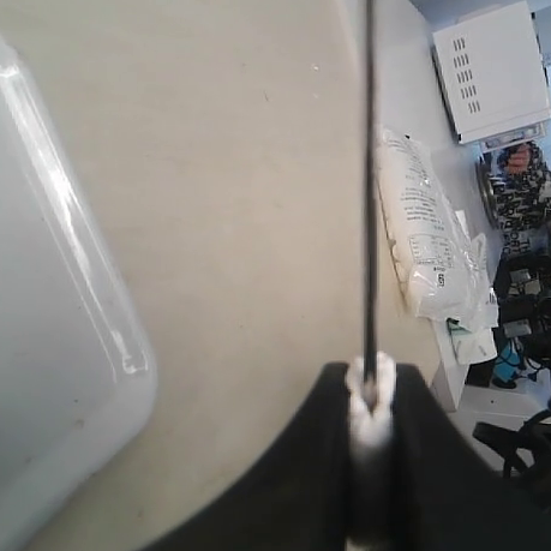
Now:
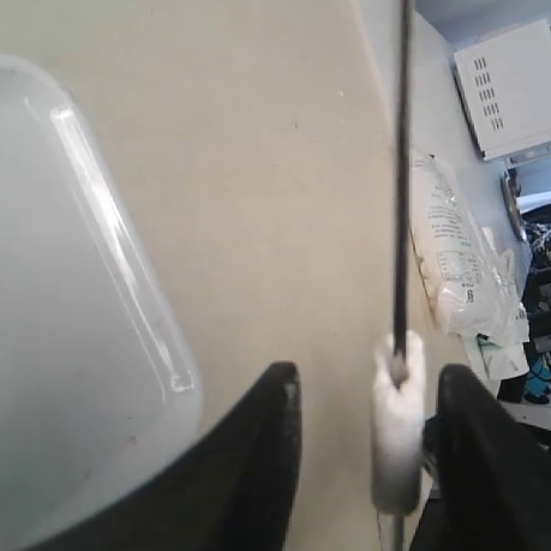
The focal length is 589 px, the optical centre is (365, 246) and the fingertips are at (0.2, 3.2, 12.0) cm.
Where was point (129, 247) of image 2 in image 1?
[80, 220]
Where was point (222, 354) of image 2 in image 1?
[180, 334]
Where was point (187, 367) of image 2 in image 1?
[141, 347]
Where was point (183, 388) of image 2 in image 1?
[135, 369]
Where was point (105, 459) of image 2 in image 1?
[48, 444]
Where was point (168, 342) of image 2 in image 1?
[120, 321]
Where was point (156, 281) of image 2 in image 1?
[109, 257]
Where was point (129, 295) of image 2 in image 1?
[78, 271]
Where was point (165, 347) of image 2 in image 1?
[116, 326]
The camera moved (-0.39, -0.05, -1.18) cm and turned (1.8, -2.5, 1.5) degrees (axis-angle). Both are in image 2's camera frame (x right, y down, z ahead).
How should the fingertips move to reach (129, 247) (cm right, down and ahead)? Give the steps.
In image 1: (80, 220)
Lens distortion: small
With the camera's turn undone = (80, 220) rotated by (-1.8, 2.5, -1.5) degrees = (111, 246)
Shift in x = 111 - 129 = -18 px
Pixels from centre = 111 - 365 = -254 px
Depth = (focal length · move right - pixels from centre · move ahead) / shift = (589 · (-0.39) - (-254) · (-1.18)) / (-18) = (-229.71 - 299.72) / (-18) = -529.43 / (-18) = 29.4 cm
Right of the camera = (x - centre x) · depth / focal length = (129 - 365) · 29.4 / 589 = -11.8 cm
Down from the camera = (y - centre y) · depth / focal length = (247 - 246) · 29.4 / 589 = 0.0 cm
Offset = (right, down, depth) - fingertips = (-11.8, 0.0, 29.4) - (0.2, 3.2, 12.0) = (-12.0, -3.2, 17.4) cm
Between the fingers? no
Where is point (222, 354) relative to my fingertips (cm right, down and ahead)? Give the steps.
In image 1: (180, 334)
Lens distortion: small, but there's too little parallax to triangulate reliably
Estimated depth ≈ 34.7 cm
Right of the camera = (x - centre x) · depth / focal length = (222 - 365) · 34.7 / 589 = -8.4 cm
Down from the camera = (y - centre y) · depth / focal length = (354 - 246) · 34.7 / 589 = 6.4 cm
Offset = (right, down, depth) - fingertips = (-8.4, 6.4, 34.7) - (0.2, 3.2, 12.0) = (-8.6, 3.2, 22.7) cm
Between the fingers? no
